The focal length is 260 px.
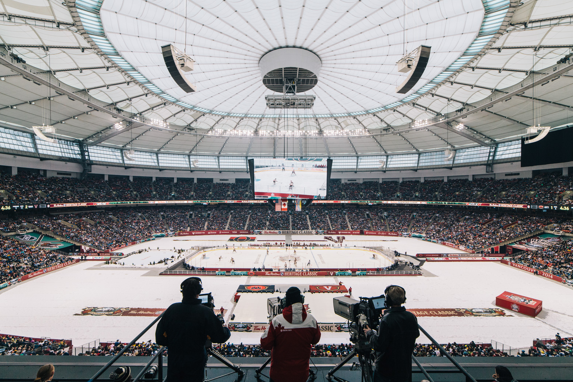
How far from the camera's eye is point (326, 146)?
57.2m

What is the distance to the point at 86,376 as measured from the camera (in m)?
4.11

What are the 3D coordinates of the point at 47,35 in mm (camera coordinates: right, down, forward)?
(-17253, -11269, 18558)

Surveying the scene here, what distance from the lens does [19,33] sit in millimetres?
18261

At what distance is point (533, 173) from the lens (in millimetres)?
45687

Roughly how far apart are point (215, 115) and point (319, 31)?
77.0ft

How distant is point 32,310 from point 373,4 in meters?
32.9

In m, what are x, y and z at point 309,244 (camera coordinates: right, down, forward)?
(4.00, 9.31, 45.03)

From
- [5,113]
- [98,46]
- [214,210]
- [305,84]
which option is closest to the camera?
[98,46]

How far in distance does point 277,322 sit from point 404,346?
5.48 ft

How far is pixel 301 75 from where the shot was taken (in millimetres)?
24173

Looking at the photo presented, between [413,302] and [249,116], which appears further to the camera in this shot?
[249,116]

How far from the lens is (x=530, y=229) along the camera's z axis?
3852cm

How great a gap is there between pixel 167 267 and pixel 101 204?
92.1 feet

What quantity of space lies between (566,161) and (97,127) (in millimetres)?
70642

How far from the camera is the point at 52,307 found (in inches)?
820

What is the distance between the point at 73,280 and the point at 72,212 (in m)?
26.3

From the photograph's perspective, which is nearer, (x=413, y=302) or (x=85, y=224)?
(x=413, y=302)

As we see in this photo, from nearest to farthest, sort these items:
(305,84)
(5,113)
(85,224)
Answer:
1. (305,84)
2. (5,113)
3. (85,224)

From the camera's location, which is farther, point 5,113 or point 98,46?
point 5,113

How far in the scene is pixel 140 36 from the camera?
61.1ft

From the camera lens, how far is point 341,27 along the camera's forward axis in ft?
59.9

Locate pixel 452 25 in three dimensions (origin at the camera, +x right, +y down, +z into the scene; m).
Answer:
(11.25, -11.22, 17.41)
